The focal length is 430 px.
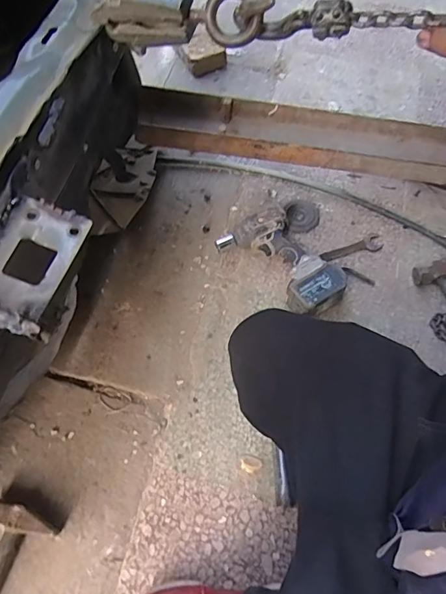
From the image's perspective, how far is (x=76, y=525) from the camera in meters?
0.746

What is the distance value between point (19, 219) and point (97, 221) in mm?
512

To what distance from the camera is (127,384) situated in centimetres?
85.5

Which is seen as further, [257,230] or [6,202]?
[257,230]

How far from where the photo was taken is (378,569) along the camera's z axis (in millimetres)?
367

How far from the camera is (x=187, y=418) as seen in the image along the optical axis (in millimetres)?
816

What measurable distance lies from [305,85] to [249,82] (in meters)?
0.156

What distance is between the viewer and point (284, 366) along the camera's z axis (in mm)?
564

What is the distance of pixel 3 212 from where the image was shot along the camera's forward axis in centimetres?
43.7

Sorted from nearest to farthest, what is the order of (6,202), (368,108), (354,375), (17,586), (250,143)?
(6,202), (354,375), (17,586), (250,143), (368,108)

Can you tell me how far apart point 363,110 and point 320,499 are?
104.5 cm

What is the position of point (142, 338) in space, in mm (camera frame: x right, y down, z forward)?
(-167, 87, 893)

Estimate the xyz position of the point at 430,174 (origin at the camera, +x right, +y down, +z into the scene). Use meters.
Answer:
(0.442, -0.261, 0.916)

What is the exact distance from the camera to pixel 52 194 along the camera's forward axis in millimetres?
531

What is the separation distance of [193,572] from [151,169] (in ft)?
2.712

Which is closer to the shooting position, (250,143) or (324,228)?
(250,143)

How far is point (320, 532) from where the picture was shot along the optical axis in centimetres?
39.5

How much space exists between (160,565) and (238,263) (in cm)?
59.4

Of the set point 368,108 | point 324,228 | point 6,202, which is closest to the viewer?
point 6,202

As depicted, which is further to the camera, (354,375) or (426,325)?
(426,325)

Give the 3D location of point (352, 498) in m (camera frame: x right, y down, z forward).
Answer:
(0.125, 0.194, 0.415)

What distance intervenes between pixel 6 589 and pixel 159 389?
0.403 metres

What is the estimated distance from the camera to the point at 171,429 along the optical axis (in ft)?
2.654
